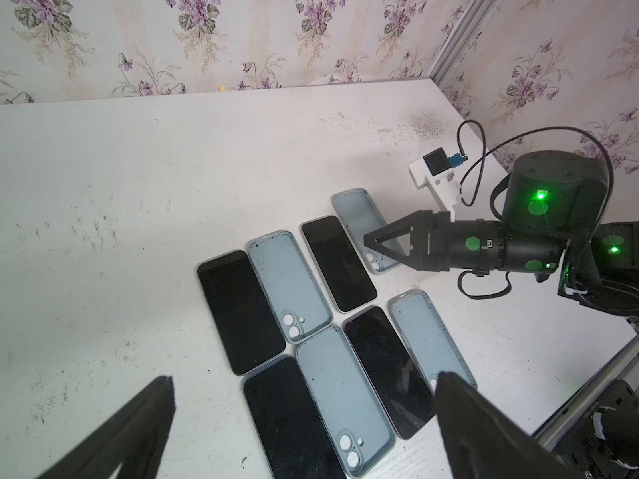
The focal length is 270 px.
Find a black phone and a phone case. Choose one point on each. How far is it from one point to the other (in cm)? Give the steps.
Black phone: at (350, 286), depth ~ 41.2 cm
Phone case: at (292, 290), depth ~ 38.7 cm
Difference in the image plane ~ 8.8 cm
Depth difference = 41.2 - 38.7 = 2.5 cm
Total distance = sqrt(difference in the image plane**2 + depth difference**2) = sqrt(8.8**2 + 2.5**2) = 9.1 cm
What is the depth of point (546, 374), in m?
0.427
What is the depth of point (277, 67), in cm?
59.0
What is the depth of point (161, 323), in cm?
33.2
